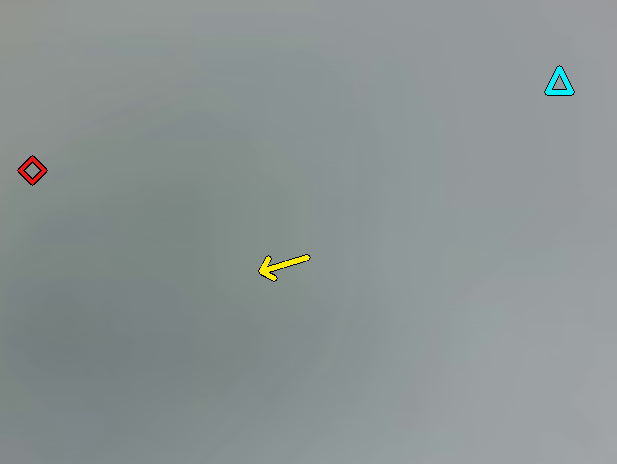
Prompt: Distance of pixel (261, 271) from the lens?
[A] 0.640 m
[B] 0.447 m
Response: [B] 0.447 m

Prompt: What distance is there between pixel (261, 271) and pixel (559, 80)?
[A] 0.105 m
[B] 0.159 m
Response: [B] 0.159 m

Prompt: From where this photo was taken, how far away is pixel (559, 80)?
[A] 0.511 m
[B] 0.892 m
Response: [A] 0.511 m

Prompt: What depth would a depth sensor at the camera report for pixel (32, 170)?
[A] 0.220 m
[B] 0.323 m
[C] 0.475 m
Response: [C] 0.475 m

